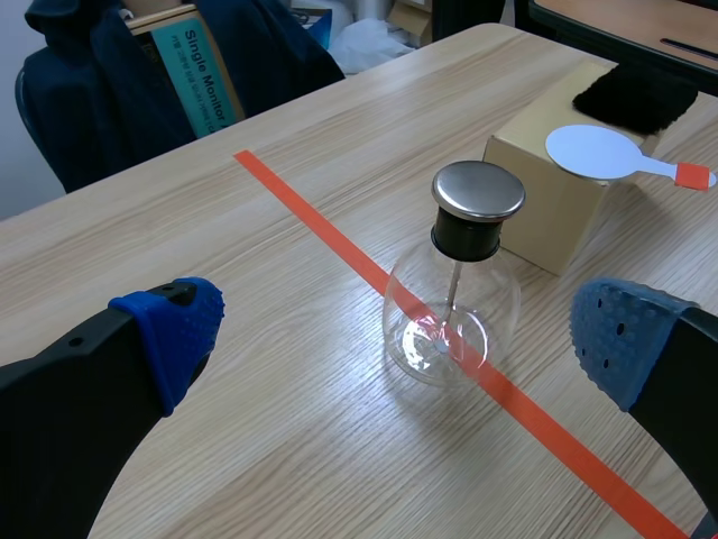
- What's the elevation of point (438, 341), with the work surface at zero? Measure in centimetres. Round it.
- It's 6 centimeters up.
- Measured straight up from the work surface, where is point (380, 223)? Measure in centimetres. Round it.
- It's 0 centimeters up.
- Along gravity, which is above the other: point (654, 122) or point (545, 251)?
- It's point (654, 122).
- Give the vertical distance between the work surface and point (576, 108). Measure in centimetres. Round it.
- It's 10 centimeters up.
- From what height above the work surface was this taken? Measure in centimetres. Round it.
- The camera is at 30 centimeters.
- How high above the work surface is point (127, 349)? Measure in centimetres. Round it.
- Its height is 23 centimeters.
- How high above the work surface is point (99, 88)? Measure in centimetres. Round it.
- Its height is 6 centimeters.
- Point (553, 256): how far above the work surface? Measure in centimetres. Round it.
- It's 2 centimeters up.
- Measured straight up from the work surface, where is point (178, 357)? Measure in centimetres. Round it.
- Its height is 22 centimeters.
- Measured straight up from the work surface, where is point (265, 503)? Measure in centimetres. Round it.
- It's 0 centimeters up.
